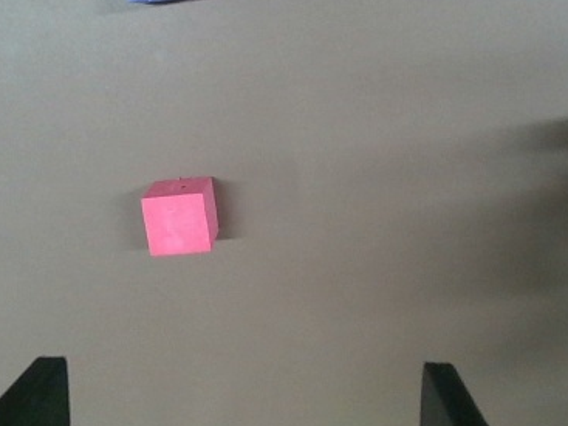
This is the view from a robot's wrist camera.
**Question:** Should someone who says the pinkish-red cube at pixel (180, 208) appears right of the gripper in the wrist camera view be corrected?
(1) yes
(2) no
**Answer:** (1) yes

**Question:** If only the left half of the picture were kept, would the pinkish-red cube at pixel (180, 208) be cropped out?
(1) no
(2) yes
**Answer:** (1) no

